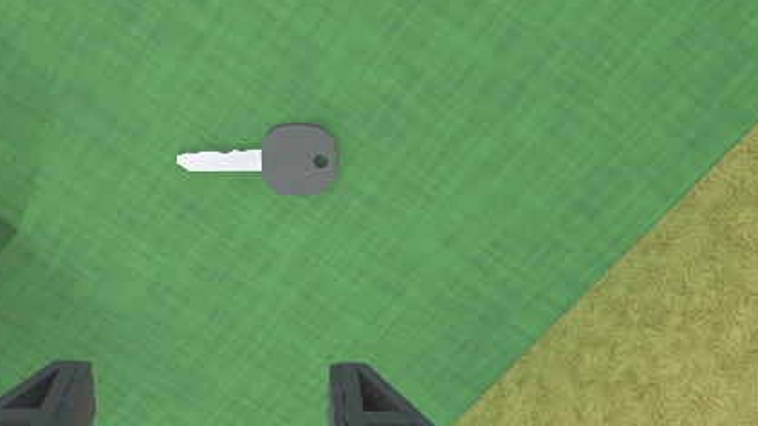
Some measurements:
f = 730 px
<question>left or right to line up w/ point <110, 154>?</question>
<answer>Left.</answer>
<question>left or right to line up w/ point <609, 221>?</question>
<answer>Right.</answer>
<question>Please report the distance between the fingertips and the key at <278, 159>.</question>
<answer>Approximately 100 millimetres.</answer>
<question>From the fingertips, how far forward (along the gripper axis) is point <110, 154>?</question>
<answer>Approximately 104 millimetres.</answer>
